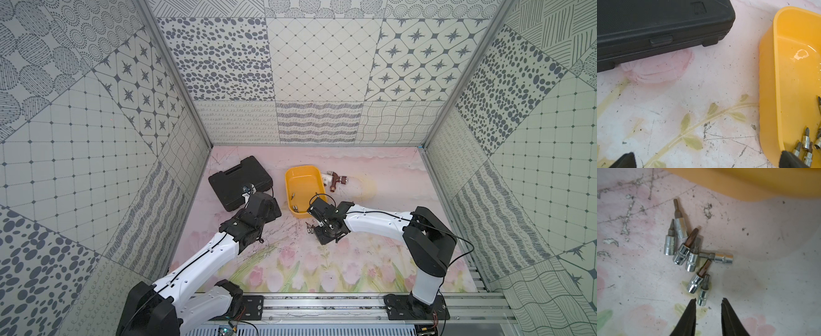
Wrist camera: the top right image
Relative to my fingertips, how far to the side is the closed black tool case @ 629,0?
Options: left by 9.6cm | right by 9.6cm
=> left by 9.6cm
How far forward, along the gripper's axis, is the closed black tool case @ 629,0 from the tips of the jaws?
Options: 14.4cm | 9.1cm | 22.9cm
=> 14.4cm
